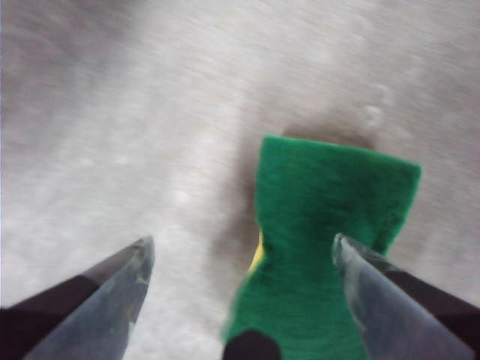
- How far forward, along the gripper's axis, is the sponge at (x=320, y=190) from the tips of the jaws, in centimetres?
- 4.6 centimeters
- Up-down offset from the TCP line to the sponge at (x=320, y=190), per the wrist camera, in centimetres?
- up: 0.3 centimeters
- Is the sponge at (x=320, y=190) leftwards compared to the claw?
- no
